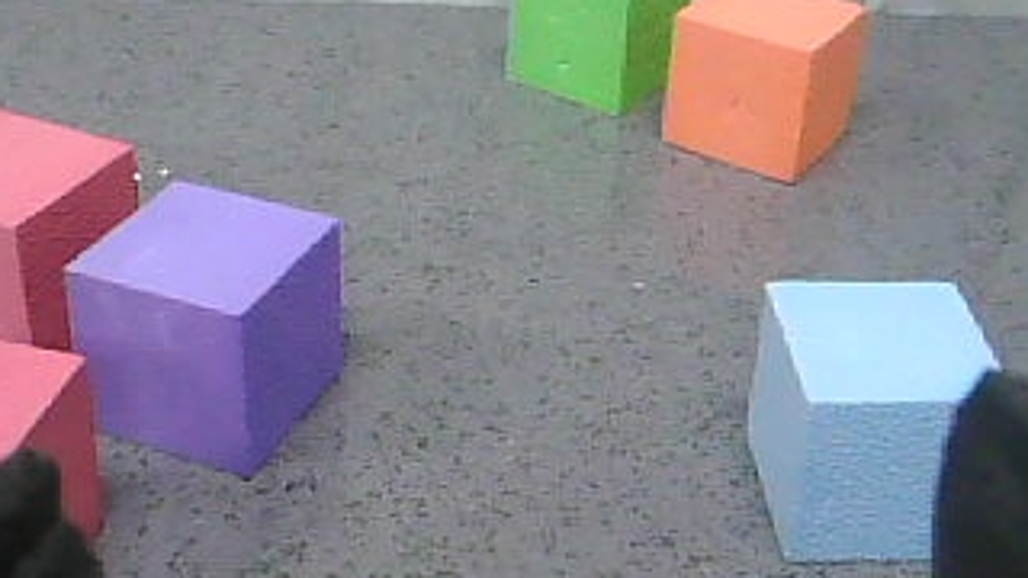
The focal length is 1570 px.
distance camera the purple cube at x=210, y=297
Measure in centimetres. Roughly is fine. 46cm
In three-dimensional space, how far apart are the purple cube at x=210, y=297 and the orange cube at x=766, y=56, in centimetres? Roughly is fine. 27cm
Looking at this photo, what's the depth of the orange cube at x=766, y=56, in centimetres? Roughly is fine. 63cm
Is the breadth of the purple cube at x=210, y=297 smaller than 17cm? yes
